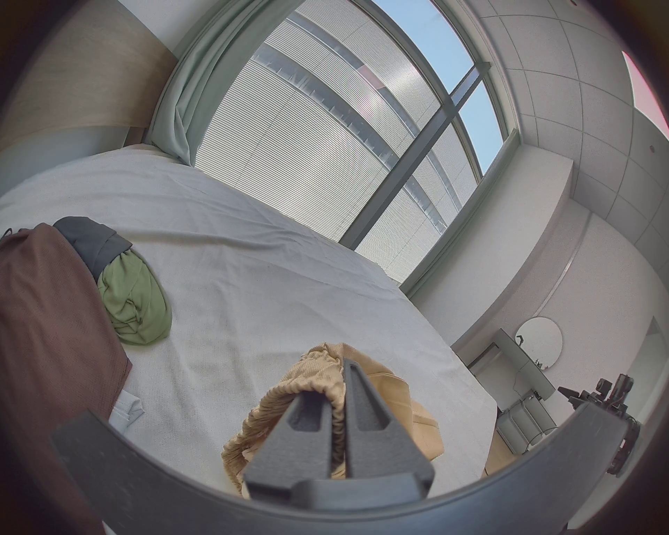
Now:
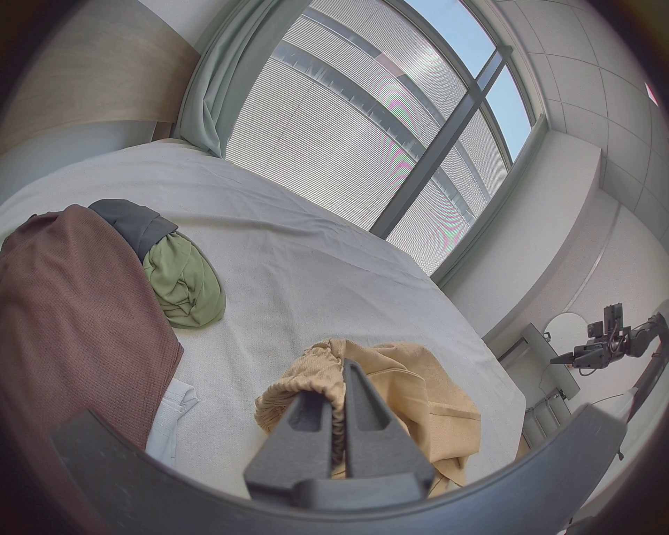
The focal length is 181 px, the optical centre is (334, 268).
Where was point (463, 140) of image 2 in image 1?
[437, 152]
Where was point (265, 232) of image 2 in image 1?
[221, 247]
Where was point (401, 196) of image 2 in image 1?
[370, 208]
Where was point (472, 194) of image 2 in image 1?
[444, 204]
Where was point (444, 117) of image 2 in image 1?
[419, 129]
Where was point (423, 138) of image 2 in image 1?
[398, 149]
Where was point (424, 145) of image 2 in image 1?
[398, 156]
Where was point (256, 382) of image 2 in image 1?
[196, 397]
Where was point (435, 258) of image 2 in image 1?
[405, 267]
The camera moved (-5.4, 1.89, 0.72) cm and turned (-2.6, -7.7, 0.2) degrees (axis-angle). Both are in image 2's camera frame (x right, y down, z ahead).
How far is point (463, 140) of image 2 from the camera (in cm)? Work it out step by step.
Match in image 1: (437, 152)
Lens distortion: too large to triangulate
Depth by eye: about 112.9 cm
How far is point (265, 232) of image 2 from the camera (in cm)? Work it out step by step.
Match in image 1: (221, 247)
Lens distortion: too large to triangulate
Depth by eye: about 43.3 cm
